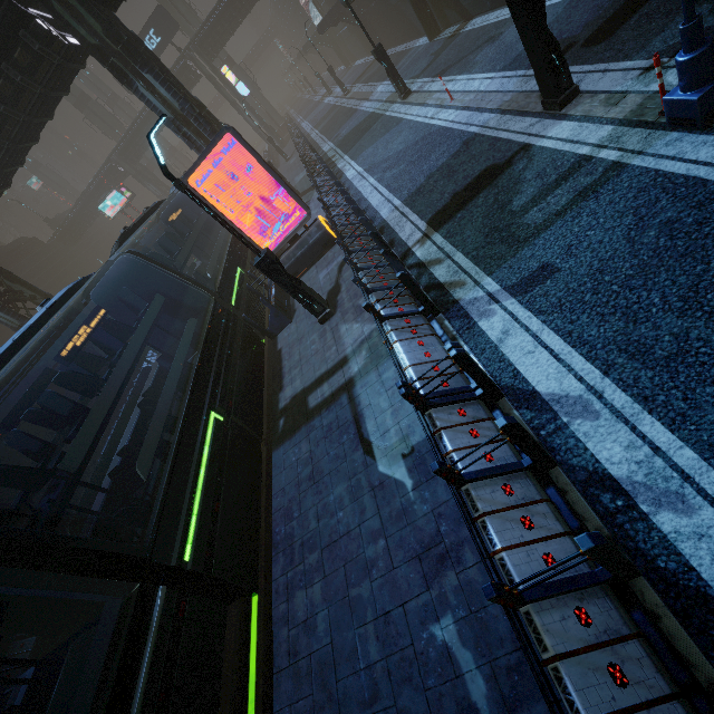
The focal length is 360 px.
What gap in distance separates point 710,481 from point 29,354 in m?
43.1

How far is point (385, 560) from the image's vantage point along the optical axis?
16.4ft

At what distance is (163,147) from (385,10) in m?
45.4

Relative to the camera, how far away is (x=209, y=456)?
279 inches

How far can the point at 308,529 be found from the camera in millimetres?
6305

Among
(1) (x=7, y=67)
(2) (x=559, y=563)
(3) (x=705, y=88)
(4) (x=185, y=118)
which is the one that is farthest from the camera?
(4) (x=185, y=118)

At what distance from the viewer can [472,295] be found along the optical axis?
678cm

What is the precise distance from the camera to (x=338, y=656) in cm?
471

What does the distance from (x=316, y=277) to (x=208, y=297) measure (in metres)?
3.67

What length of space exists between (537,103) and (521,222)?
4490mm

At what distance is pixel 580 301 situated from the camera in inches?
204

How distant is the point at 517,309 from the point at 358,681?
18.5ft

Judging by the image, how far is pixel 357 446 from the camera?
661 cm

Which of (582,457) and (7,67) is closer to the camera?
(582,457)

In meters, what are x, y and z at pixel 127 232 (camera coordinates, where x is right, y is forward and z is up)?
(-7.67, 11.95, 4.16)

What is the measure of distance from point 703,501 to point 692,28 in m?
6.07

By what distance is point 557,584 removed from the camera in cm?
312

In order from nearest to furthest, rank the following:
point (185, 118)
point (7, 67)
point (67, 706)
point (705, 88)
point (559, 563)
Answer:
point (559, 563) → point (67, 706) → point (705, 88) → point (7, 67) → point (185, 118)

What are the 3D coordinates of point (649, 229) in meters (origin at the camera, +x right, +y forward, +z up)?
(4.16, 5.07, 1.82)

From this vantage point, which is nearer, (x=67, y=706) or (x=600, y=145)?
(x=67, y=706)

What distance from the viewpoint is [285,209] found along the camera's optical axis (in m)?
17.7

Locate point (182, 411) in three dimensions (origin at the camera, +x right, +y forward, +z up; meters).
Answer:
(-3.61, 7.38, -1.12)
